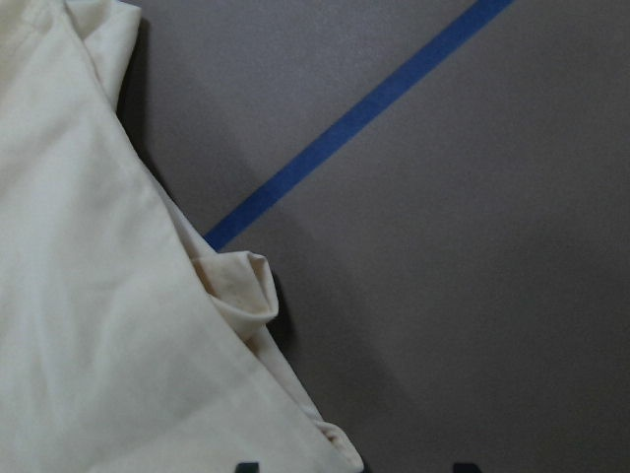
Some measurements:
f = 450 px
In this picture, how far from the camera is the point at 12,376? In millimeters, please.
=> 196 mm.
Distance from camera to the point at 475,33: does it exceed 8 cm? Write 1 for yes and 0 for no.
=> 1
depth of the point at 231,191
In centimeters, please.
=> Roughly 20.1 cm.
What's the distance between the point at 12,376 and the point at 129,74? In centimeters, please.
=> It's about 14.7 cm.
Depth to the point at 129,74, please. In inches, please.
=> About 8.7 in.
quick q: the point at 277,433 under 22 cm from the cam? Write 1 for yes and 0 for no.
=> 1
